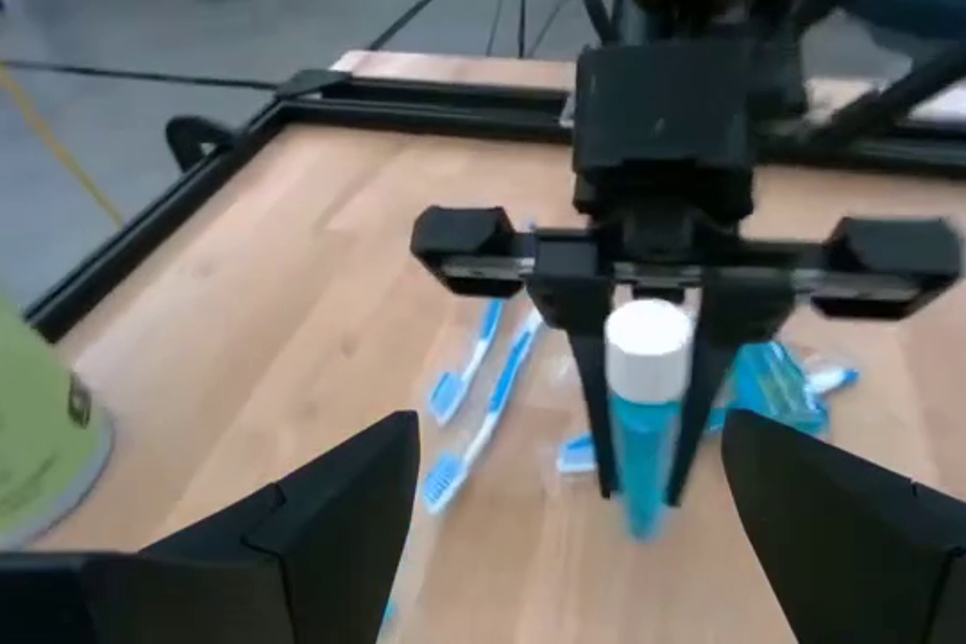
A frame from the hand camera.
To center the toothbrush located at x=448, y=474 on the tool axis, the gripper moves 1.8 inches to the left and 4.7 inches down.
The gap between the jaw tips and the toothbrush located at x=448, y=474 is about 8.0 inches.
